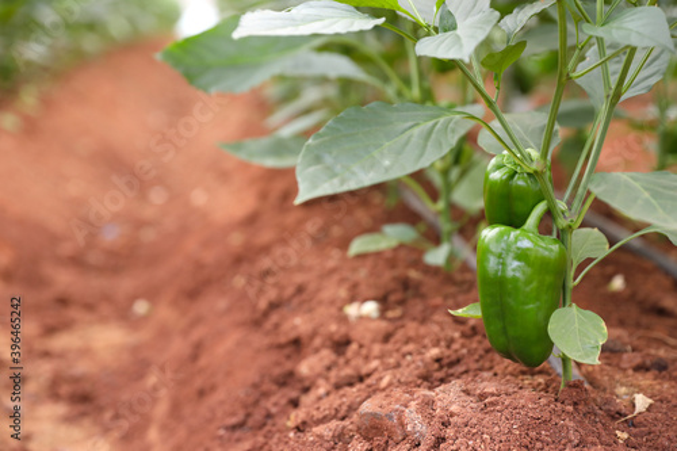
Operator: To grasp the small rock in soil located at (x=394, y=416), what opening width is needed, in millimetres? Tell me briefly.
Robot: It's about 36mm across.
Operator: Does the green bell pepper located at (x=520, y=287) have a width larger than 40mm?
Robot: Yes.
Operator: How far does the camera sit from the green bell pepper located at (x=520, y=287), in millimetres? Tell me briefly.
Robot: It's roughly 569mm from the lens.
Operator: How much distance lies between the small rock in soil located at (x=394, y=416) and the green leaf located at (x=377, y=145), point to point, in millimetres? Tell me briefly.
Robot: Around 196mm, point to point.
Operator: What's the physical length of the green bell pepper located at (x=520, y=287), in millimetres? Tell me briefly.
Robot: Somewhere around 102mm.
